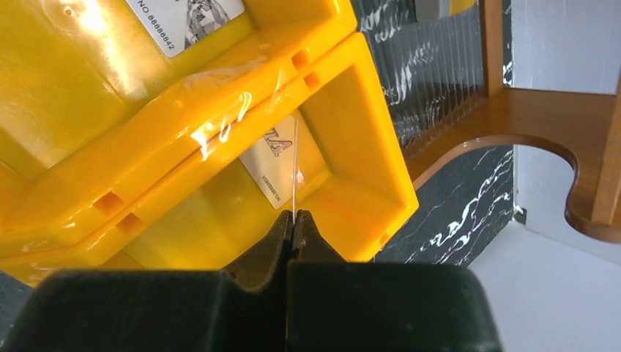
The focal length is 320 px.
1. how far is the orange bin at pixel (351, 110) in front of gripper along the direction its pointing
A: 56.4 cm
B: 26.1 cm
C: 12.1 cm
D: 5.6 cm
D: 5.6 cm
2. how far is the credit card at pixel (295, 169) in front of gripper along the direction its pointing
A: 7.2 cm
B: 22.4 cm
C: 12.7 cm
A: 7.2 cm
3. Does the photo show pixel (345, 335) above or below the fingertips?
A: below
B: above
A: below
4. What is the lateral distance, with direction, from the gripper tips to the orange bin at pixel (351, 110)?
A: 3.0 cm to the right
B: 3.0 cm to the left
A: 3.0 cm to the right
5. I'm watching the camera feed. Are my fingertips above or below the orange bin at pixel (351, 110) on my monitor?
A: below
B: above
A: below
